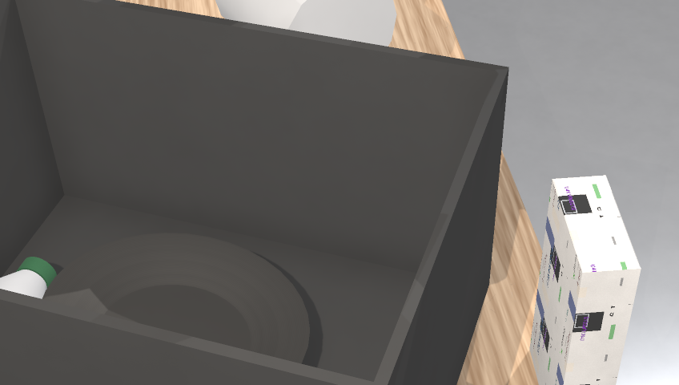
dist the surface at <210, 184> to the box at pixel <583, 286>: 36.7 cm
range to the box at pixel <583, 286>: 70.7 cm
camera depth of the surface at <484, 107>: 75.4 cm
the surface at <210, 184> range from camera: 95.5 cm
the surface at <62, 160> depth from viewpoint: 99.6 cm
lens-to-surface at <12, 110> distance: 91.7 cm
